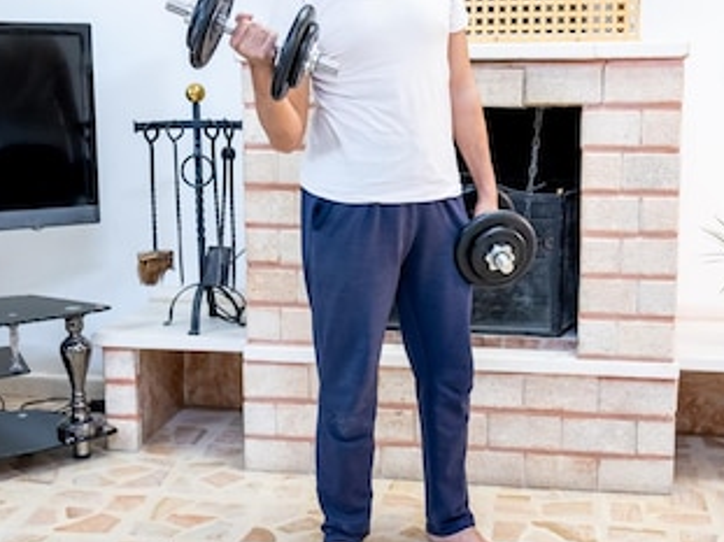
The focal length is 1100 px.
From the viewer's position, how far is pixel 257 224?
3024mm

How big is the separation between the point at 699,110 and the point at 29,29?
76.7 inches

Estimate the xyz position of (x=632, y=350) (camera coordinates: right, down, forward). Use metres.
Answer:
(0.72, 0.21, 2.87)

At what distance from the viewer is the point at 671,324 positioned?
285 centimetres

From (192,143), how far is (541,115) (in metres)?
1.15

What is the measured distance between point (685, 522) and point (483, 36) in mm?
1368

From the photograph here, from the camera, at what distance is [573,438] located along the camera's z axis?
2.93 metres

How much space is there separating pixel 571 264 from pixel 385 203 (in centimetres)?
102

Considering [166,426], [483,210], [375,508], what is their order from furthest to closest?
[166,426]
[375,508]
[483,210]

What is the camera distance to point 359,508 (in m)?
2.48

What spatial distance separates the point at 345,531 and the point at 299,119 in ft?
3.07

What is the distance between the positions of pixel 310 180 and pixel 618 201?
3.06 ft

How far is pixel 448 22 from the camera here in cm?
226

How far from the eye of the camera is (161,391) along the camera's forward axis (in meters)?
3.52

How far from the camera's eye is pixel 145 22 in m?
3.52

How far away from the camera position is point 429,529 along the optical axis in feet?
8.44

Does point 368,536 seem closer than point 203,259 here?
Yes

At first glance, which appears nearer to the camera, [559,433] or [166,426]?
[559,433]

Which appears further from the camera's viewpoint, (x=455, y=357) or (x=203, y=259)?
(x=203, y=259)

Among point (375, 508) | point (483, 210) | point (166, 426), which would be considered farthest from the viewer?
point (166, 426)

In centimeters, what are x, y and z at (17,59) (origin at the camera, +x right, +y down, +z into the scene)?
(-97, -60, 317)

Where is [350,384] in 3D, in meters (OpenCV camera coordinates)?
(-0.02, 0.24, 2.34)

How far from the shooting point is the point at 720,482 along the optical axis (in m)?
2.97
